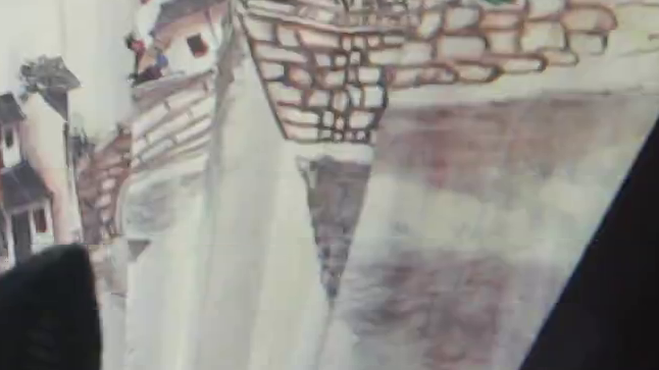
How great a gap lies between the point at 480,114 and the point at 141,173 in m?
0.11

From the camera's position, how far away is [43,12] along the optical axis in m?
0.30

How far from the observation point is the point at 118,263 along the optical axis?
9.72 inches

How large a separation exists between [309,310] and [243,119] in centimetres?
4.6

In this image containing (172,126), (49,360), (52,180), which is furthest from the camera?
(52,180)

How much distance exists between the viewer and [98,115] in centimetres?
26.6

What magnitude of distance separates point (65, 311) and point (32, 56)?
8.13 inches

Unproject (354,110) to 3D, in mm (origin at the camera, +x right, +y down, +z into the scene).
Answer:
(5, -14, 172)

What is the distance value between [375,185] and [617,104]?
4.6 cm

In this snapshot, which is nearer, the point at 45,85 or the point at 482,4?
the point at 482,4

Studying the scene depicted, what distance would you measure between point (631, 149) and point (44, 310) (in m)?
0.08

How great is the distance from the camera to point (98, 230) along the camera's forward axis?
256 millimetres

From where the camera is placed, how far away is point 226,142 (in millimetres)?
207

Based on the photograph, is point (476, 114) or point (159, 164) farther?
point (159, 164)

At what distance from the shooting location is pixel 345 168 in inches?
6.88

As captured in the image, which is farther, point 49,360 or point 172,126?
point 172,126

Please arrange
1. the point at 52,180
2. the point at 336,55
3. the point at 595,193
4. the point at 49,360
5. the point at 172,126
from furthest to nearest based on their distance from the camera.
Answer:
the point at 52,180 → the point at 172,126 → the point at 336,55 → the point at 595,193 → the point at 49,360

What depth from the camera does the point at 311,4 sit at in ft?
0.61

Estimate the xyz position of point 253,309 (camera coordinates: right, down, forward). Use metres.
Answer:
(-0.015, 0.025, 0.198)

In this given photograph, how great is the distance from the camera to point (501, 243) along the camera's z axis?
5.93 inches

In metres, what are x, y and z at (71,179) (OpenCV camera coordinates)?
(-0.073, -0.002, 0.272)

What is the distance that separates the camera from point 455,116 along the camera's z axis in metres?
0.15

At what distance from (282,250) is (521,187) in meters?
0.06
